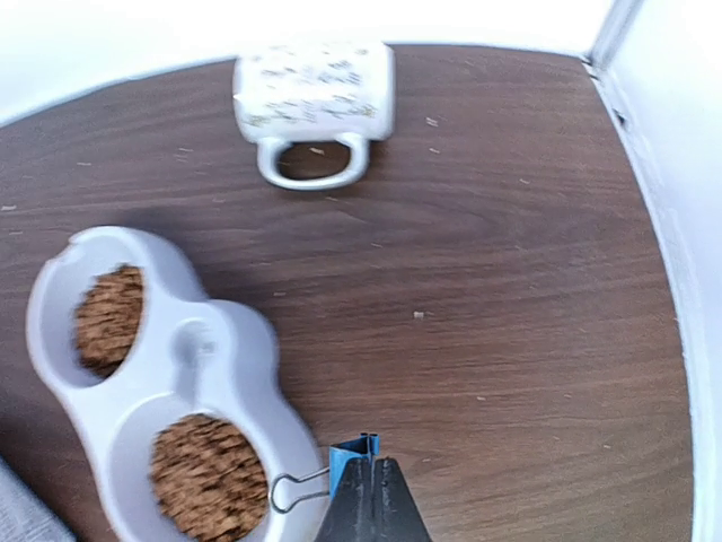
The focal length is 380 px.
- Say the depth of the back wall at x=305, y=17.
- ~38.4 centimetres
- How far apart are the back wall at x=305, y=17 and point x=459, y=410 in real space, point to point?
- ~44.1 centimetres
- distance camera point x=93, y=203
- ~32.7 centimetres
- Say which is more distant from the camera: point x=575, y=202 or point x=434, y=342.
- point x=575, y=202
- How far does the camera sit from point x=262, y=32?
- ~39.6 centimetres
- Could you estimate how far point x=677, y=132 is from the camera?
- ~30.8 centimetres
